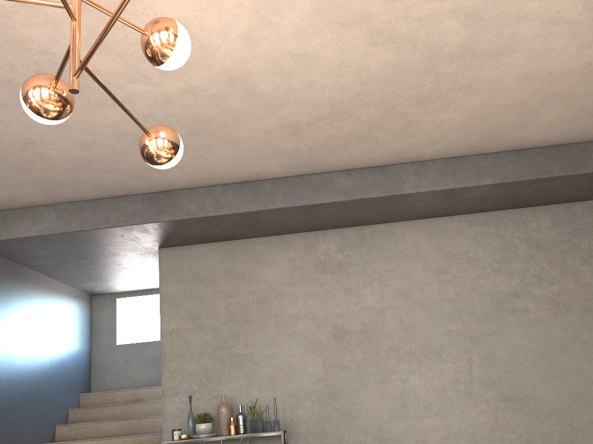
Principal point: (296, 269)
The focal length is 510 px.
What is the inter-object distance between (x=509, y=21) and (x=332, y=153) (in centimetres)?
171

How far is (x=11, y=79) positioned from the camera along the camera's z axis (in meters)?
3.06

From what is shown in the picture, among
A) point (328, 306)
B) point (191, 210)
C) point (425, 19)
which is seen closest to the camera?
point (425, 19)

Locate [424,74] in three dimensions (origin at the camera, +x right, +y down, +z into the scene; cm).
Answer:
(84, -129, 338)

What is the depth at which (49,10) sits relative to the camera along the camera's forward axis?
102 inches

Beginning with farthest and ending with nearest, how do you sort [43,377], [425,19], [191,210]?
1. [43,377]
2. [191,210]
3. [425,19]

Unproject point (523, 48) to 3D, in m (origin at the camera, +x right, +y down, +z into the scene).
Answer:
(1.43, -1.39, 3.22)

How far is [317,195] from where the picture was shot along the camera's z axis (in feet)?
15.1

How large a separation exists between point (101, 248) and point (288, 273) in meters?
1.93

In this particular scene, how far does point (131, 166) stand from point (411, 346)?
304cm

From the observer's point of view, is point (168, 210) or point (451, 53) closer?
point (451, 53)

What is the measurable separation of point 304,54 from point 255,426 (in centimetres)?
320

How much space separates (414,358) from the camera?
16.1ft

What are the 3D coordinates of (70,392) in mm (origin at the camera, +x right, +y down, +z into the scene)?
(-2745, 1508, 6208)

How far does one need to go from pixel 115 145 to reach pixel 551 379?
14.2 feet

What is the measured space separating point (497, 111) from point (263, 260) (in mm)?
2571

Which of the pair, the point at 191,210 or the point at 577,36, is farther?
the point at 191,210

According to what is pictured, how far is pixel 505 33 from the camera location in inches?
121

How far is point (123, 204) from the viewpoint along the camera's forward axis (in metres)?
4.74

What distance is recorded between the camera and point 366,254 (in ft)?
17.1

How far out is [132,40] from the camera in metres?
2.83

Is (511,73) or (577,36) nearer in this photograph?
(577,36)

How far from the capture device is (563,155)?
179 inches
